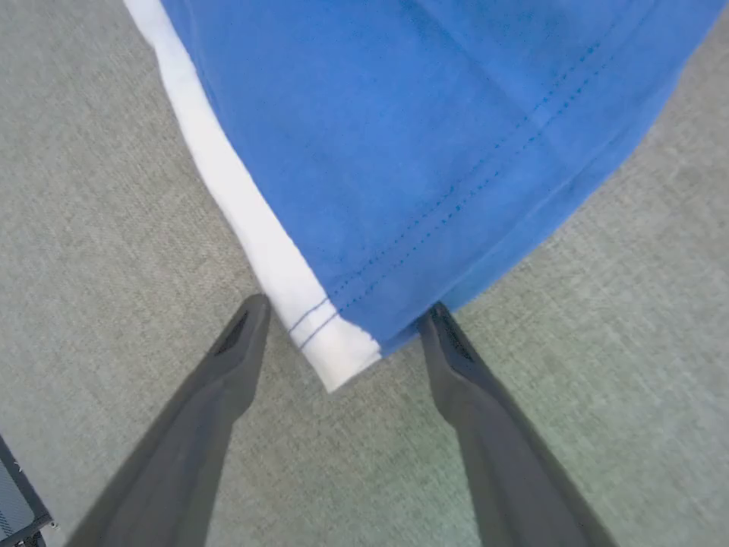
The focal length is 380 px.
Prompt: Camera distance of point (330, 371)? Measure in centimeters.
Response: roughly 10.2 cm

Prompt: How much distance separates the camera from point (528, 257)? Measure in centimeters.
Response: roughly 10.1 cm

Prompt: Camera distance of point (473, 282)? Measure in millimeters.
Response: roughly 100 mm

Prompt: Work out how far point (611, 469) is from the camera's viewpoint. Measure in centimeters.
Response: roughly 9.8 cm

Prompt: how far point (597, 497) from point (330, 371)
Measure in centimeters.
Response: roughly 7.4 cm

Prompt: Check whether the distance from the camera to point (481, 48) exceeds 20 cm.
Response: no

